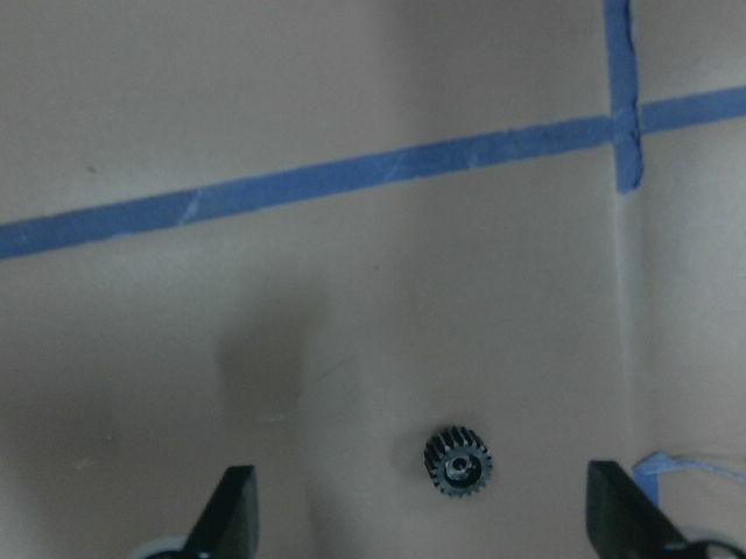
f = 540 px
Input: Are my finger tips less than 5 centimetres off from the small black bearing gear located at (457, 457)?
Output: Yes.
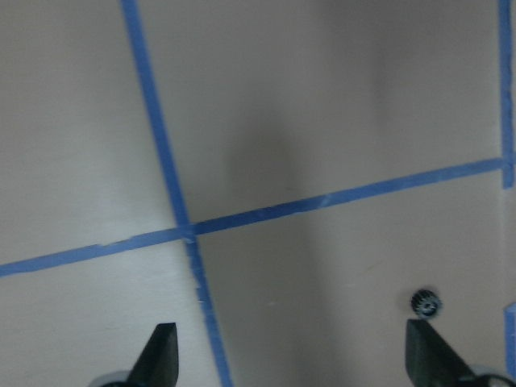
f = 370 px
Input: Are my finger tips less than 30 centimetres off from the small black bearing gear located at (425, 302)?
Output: Yes.
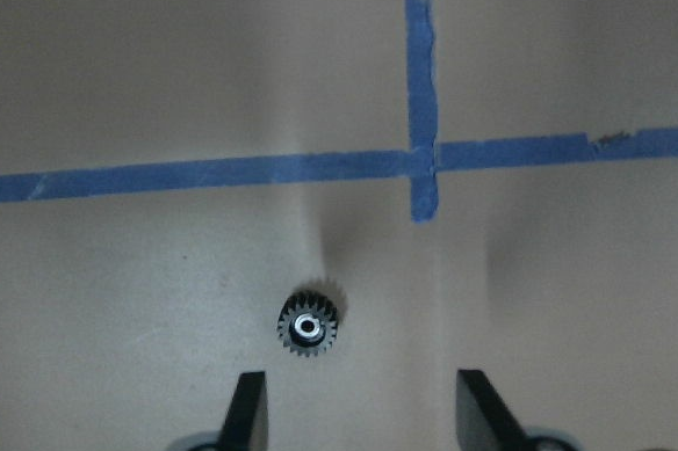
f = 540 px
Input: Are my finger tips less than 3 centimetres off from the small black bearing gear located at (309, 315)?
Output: No.
